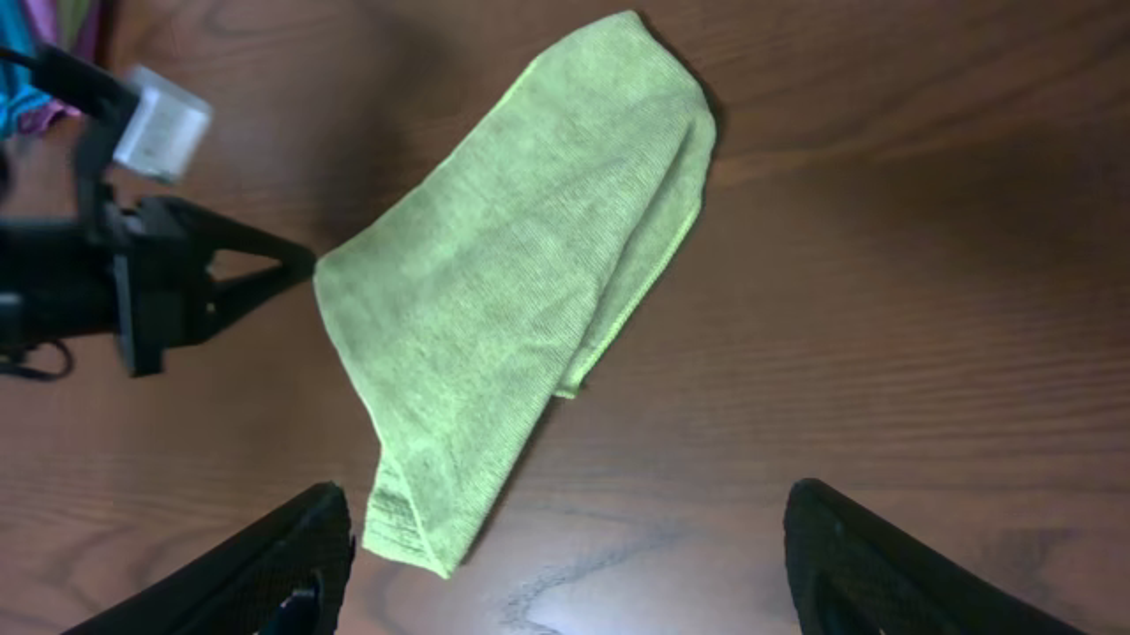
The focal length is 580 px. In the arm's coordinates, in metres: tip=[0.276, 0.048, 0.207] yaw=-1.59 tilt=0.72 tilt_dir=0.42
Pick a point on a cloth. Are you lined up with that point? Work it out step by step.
Cloth: at (481, 293)
Going straight down, the gripper lands at: (711, 468)
Gap right in the picture ≈ -0.127 m
Gap up in the picture ≈ 0.099 m
Picture right, in the arm's axes = (cos(yaw), sin(yaw)) = (cos(-1.59), sin(-1.59)) = (-0.019, -1.000)
Picture up, in the arm's axes = (-sin(yaw), cos(yaw)) = (1.000, -0.019)
Move = gap right · picture right + gap up · picture up = -0.127 · (-0.019, -1.000) + 0.099 · (1.000, -0.019) = (0.101, 0.125) m
Goal = tip + move = (0.276, 0.048) + (0.101, 0.125) = (0.377, 0.173) m
Length of the move = √(0.101² + 0.125²) = 0.161 m
Lined up (within 0.02 m)? 0.161 ≥ 0.02, so no
